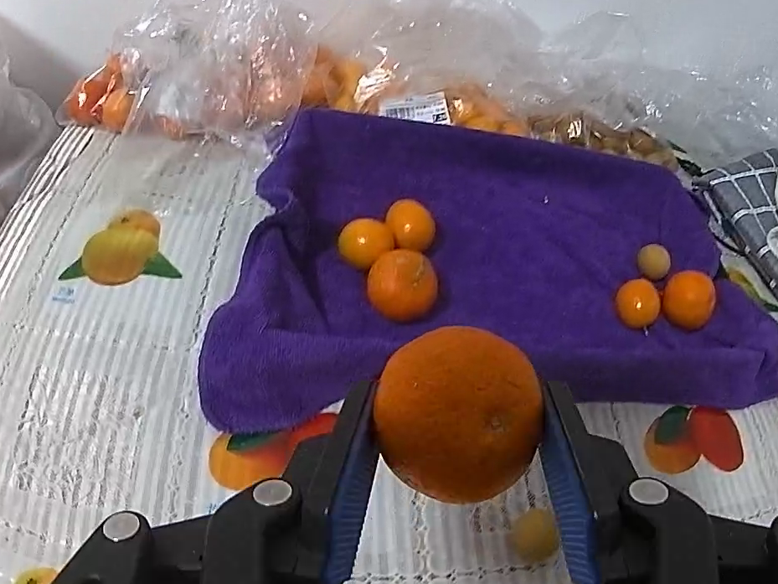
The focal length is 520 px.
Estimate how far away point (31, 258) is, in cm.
25.8
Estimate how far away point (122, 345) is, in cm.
24.6
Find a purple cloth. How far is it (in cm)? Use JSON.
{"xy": [543, 229], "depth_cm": 39.0}
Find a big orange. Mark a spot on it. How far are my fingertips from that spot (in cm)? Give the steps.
Where the fingertips would meet: at (457, 399), depth ≈ 13.1 cm
Big orange: at (459, 395), depth ≈ 10.4 cm
Forward = object depth - fingertip depth = 10.4 - 13.1 = -2.7 cm
Right of the fingertips ≈ 0.0 cm
Down from the fingertips ≈ -0.8 cm
Straight-line distance = sqrt(forward^2 + right^2 + down^2) = sqrt((-2.7)^2 + 0.0^2 + (-0.8)^2) = 2.8 cm
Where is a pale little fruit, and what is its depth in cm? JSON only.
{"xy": [533, 534], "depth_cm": 23.6}
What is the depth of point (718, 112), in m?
0.424
